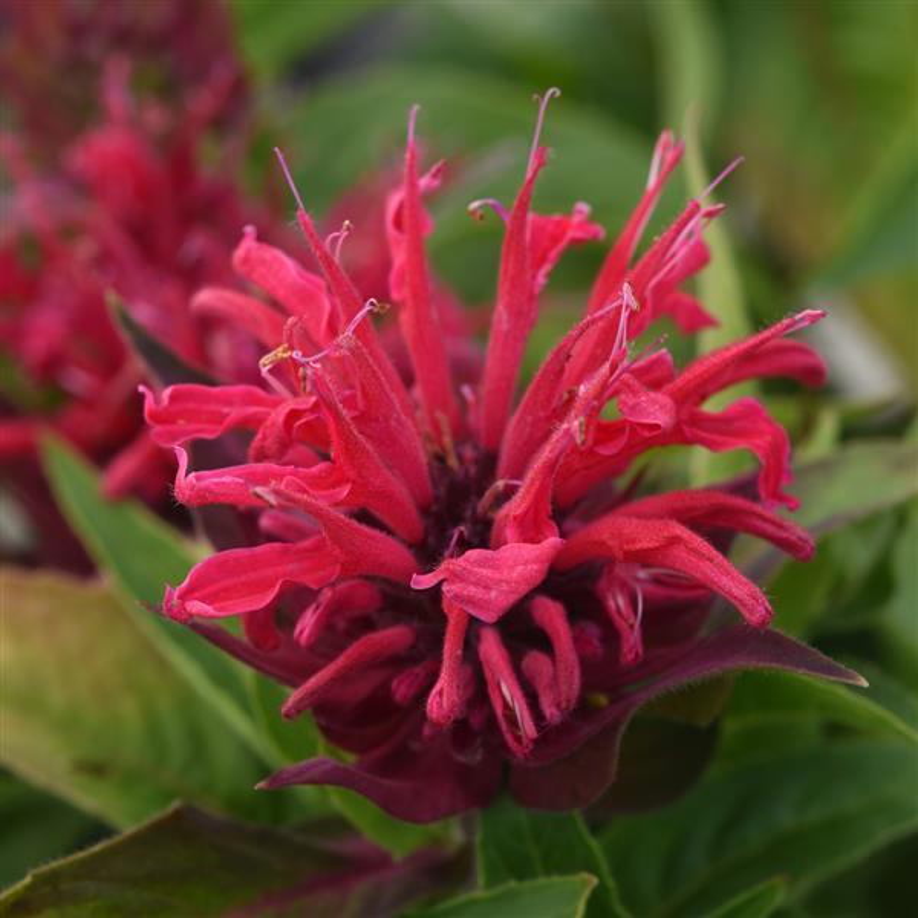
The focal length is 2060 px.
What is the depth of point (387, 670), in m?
0.157
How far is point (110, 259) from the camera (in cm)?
24.1
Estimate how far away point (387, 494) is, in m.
0.153
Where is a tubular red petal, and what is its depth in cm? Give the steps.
Location: (419, 291)
Endpoints: (413, 110), (438, 438)
Span in pixels = √((438 - 413)² + (438 - 110)²) = 329 px
Actual span ≈ 2.6 cm
Depth = focal length × actual span / span in pixels = 2060 × 2.6 / 329 = 16.3 cm
